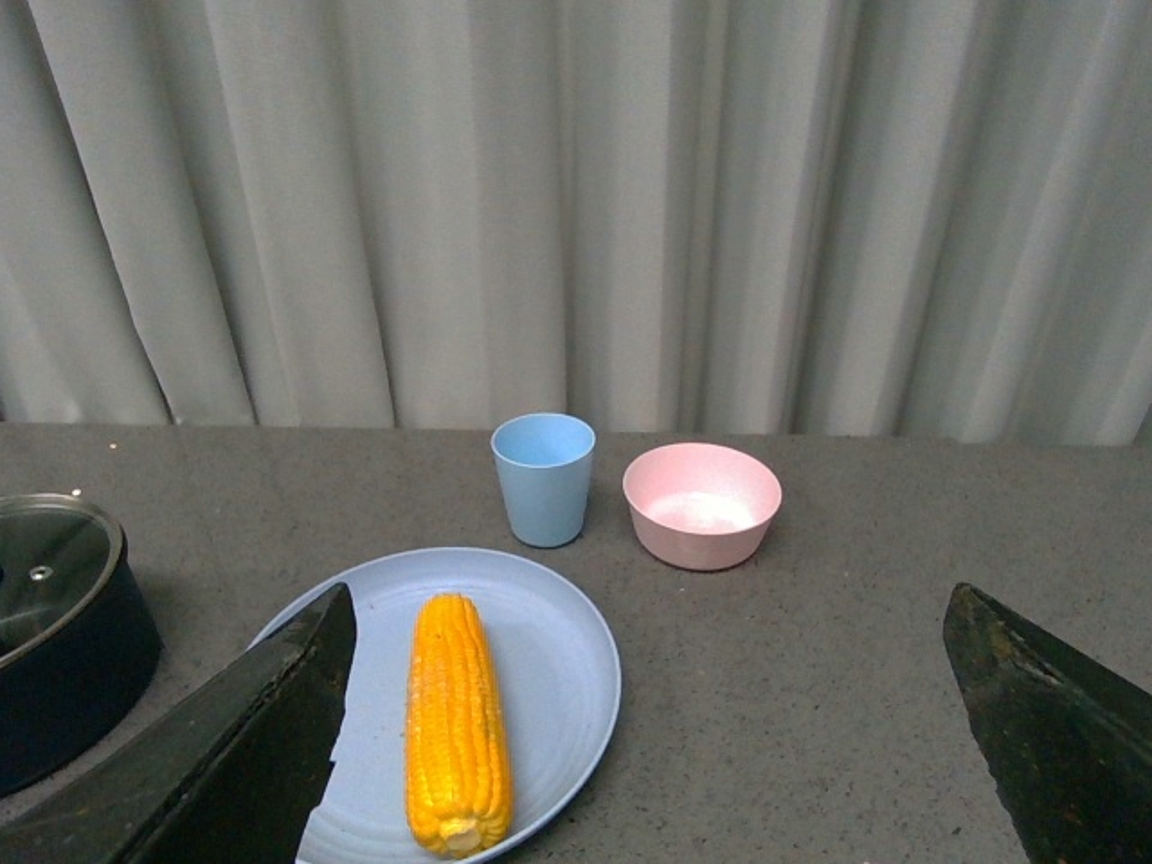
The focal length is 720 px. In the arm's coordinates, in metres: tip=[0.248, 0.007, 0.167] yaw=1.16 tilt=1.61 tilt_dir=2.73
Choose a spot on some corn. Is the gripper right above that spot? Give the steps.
Corn: at (454, 722)
Where the gripper would land: below the image
Gap right in the image ≈ -0.076 m
Gap up in the image ≈ 0.172 m
Image right, in the arm's axes = (cos(yaw), sin(yaw)) = (cos(1.16), sin(1.16)) = (0.399, 0.917)
Image up, in the arm's axes = (-sin(yaw), cos(yaw)) = (-0.917, 0.399)
Move = gap right * image right + gap up * image up = -0.076 * (0.399, 0.917) + 0.172 * (-0.917, 0.399) = (-0.188, -0.001) m
Goal = tip + move = (0.248, 0.007) + (-0.188, -0.001) = (0.060, 0.006) m
Length of the move = sqrt((-0.188)^2 + (-0.001)^2) = 0.188 m
Lined up (within 0.02 m)? 0.188 >= 0.02, so no
